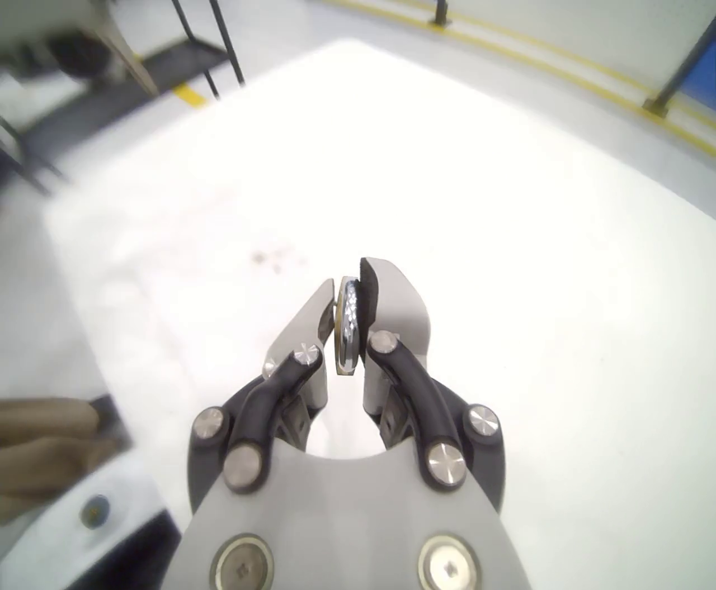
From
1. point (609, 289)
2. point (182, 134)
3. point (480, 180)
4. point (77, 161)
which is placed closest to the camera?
point (609, 289)

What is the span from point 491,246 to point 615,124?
5.439ft

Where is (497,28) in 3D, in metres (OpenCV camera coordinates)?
(0.885, -1.606, 1.615)

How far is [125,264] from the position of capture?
28.0cm

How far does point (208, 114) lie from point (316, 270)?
0.342m

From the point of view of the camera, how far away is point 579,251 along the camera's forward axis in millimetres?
267

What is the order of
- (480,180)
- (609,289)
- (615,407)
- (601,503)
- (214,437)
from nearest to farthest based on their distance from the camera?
1. (214,437)
2. (601,503)
3. (615,407)
4. (609,289)
5. (480,180)

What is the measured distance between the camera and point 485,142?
34.6 cm

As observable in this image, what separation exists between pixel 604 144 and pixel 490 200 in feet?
4.719

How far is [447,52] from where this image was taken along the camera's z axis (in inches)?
62.76

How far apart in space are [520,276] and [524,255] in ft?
0.087

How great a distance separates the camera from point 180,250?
28.8cm

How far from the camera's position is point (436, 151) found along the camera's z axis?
344 mm

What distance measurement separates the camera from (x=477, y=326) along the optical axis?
0.791 ft

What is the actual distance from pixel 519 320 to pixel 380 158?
24.9 centimetres

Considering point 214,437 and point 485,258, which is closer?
point 214,437

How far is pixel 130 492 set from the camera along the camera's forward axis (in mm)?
394

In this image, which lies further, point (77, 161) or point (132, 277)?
point (77, 161)

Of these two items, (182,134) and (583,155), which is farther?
(182,134)

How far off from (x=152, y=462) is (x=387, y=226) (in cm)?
29.8

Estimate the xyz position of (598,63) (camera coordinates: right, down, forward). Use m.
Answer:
(1.342, -1.211, 1.369)

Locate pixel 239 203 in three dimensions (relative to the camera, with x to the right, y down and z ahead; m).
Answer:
(-0.143, -0.092, 0.320)

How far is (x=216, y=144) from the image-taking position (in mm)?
372
